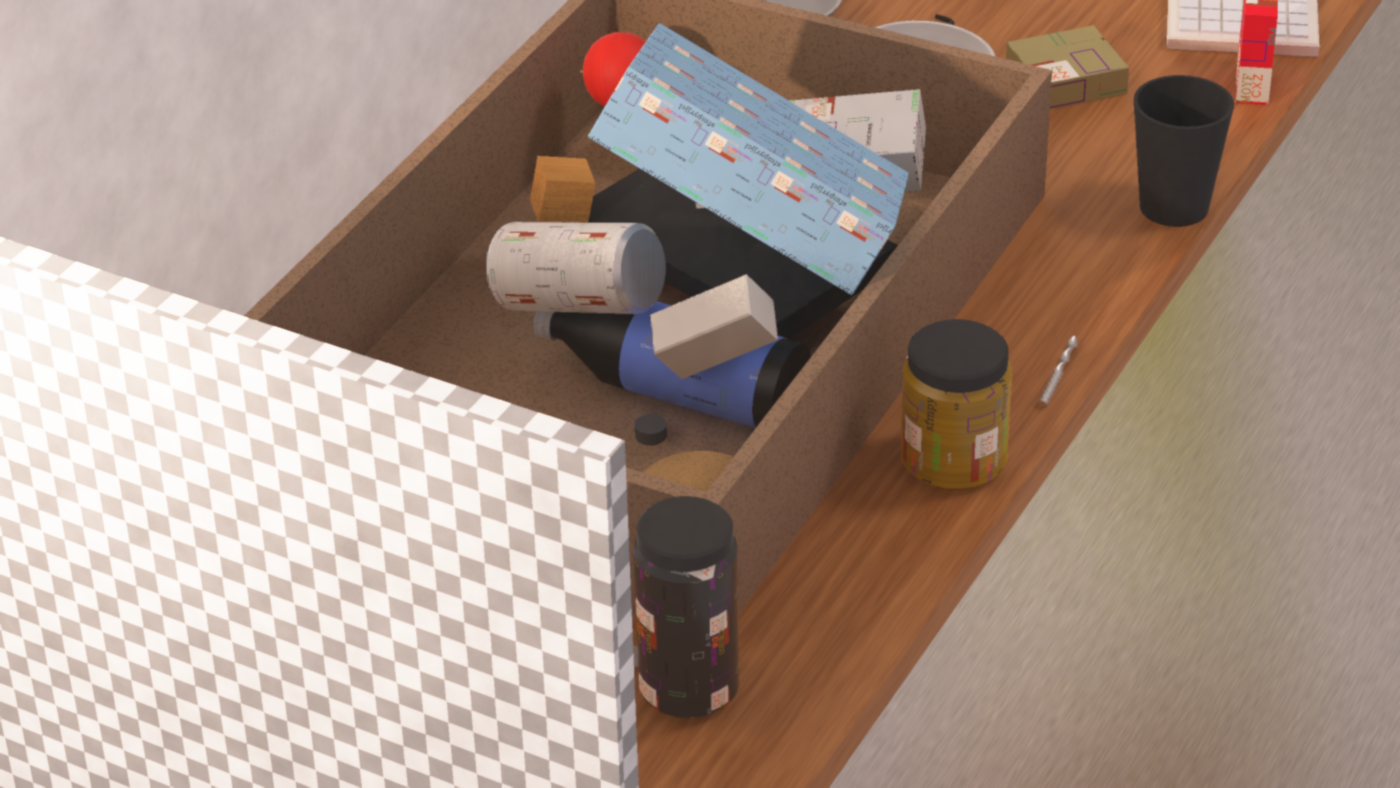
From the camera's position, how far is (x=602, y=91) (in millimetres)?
2514

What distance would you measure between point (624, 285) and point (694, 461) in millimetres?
138

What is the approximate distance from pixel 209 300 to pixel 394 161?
293 mm

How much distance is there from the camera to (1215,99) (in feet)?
8.200

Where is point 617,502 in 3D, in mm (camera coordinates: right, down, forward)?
(-42, 55, 1596)

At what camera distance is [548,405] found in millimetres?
2341

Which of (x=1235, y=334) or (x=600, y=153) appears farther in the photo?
(x=1235, y=334)

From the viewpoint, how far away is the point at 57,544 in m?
1.836

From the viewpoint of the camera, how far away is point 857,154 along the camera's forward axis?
2.341 m

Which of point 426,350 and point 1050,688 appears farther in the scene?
point 1050,688

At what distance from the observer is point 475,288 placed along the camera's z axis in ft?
8.074

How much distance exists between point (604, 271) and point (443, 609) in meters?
0.608

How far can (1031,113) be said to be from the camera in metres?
2.462

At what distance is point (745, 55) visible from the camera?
259.9 cm

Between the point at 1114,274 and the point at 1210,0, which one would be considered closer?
the point at 1114,274

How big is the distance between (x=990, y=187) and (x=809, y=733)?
0.543 m

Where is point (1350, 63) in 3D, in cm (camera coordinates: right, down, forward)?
(85.4, -43.4, 411.1)
